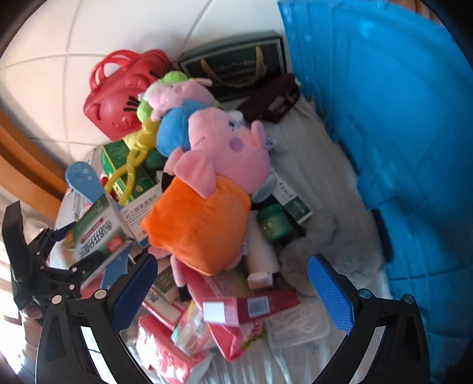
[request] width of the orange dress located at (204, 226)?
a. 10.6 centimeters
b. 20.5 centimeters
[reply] a
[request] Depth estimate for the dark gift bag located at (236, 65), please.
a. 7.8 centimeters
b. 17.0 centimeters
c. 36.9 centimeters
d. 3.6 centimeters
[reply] c
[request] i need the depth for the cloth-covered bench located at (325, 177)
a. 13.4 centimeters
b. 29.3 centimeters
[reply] b
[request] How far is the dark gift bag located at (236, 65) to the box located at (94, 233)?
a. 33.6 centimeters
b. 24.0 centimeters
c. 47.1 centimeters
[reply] c
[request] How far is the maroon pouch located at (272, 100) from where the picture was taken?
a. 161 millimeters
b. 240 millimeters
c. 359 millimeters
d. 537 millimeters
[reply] c
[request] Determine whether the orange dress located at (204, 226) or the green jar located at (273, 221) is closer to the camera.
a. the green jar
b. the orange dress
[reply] b
